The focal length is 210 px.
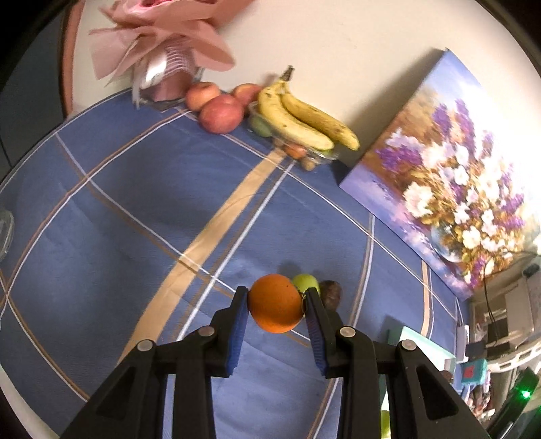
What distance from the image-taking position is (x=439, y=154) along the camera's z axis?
0.28m

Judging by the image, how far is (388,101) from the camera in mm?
310

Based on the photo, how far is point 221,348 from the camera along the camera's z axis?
6.8cm

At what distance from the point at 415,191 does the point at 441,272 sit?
26.7cm

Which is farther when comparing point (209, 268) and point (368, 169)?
point (368, 169)

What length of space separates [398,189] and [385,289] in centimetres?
19.9

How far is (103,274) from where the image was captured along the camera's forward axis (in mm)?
168

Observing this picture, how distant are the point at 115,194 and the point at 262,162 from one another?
24.0 centimetres

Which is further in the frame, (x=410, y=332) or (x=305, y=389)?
(x=410, y=332)

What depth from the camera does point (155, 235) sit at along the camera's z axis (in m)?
0.21

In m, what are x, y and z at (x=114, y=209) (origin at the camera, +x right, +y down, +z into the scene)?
(-0.200, -0.035, 0.203)

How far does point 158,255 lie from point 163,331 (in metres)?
0.08

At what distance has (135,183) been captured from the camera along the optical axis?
0.753ft

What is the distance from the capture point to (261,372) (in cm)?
19.3

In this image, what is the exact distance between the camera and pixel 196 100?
0.31 m

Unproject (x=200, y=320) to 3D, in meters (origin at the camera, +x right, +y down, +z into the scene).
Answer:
(-0.077, 0.087, 0.196)

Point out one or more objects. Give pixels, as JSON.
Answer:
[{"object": "flower painting", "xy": [450, 176]}, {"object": "pink wrapped bouquet", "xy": [169, 51]}]
